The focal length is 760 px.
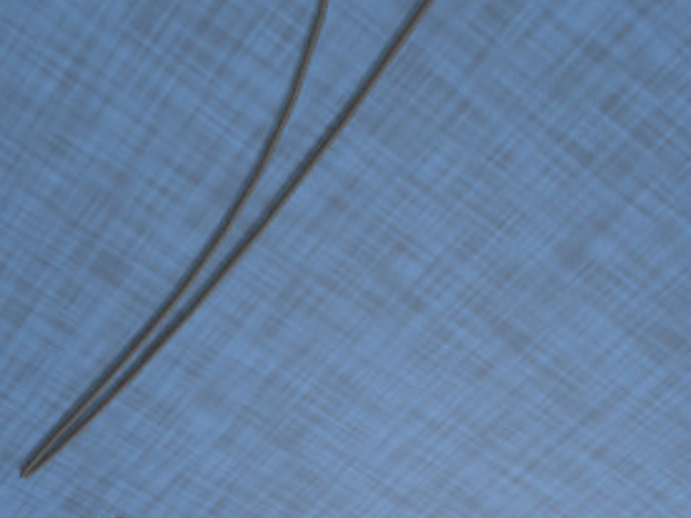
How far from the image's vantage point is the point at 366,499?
0.395 metres

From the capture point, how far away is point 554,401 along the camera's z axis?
0.376m

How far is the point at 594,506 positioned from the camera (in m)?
0.410

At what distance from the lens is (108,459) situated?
369mm

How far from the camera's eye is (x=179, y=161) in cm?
29.9

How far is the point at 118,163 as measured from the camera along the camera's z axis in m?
0.296

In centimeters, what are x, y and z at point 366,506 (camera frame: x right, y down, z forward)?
(0.9, 12.2, 39.8)

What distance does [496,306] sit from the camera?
13.68 inches

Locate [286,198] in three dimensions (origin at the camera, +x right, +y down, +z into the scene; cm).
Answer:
(-2.4, -2.4, 30.8)

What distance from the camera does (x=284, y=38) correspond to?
0.280 meters

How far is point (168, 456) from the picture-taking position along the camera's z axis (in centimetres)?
37.1
